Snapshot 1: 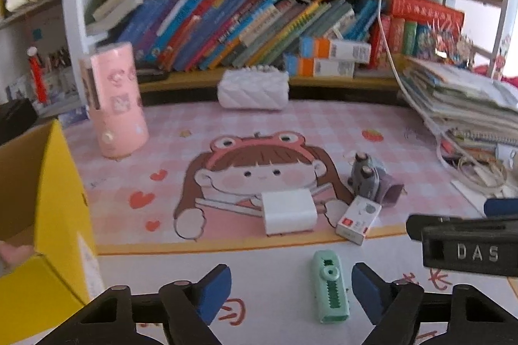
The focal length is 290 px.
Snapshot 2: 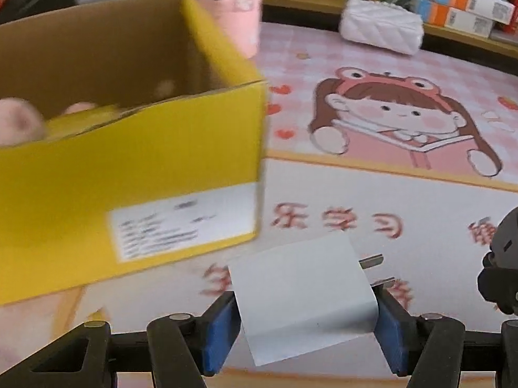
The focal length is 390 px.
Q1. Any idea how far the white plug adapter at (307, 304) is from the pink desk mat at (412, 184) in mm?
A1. 228 mm

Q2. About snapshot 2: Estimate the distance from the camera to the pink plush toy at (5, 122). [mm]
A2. 177 mm

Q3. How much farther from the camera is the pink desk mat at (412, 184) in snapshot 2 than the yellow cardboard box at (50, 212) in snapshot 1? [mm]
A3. 187 mm

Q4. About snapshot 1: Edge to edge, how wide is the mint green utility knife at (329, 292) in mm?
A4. 25 mm

